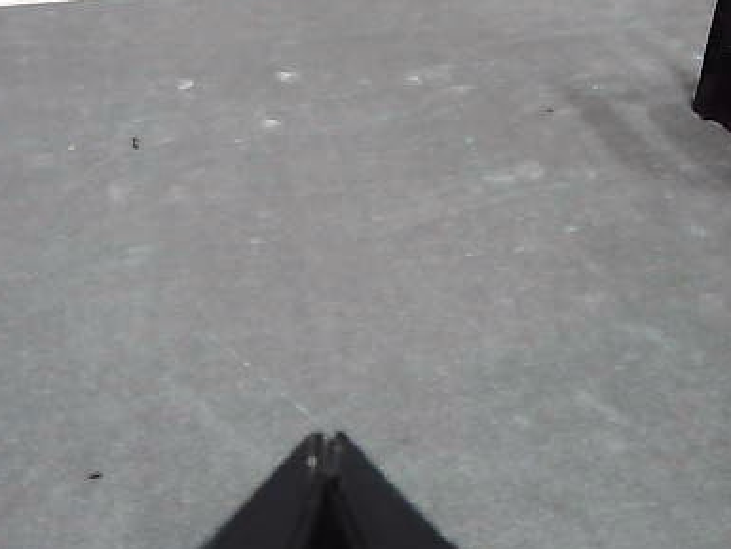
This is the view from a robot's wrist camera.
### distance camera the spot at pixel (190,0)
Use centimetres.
Roughly 66.3 cm.

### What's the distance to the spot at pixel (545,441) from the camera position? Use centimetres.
The spot at pixel (545,441) sits about 28.1 cm away.

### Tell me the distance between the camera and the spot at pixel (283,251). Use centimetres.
37.4 cm.

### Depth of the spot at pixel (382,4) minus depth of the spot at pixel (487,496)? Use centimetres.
38.7 cm farther.

